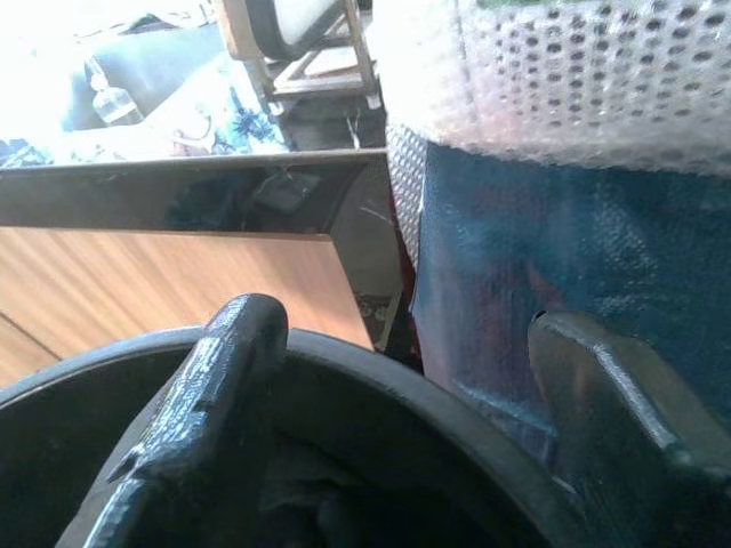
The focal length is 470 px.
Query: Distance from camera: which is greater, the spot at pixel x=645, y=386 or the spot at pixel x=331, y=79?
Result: spot at pixel x=331, y=79
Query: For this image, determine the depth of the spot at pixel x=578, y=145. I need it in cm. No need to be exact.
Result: 18
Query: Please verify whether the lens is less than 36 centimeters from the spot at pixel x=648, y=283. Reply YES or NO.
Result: YES
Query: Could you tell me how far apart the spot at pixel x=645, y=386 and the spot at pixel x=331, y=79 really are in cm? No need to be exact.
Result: 39
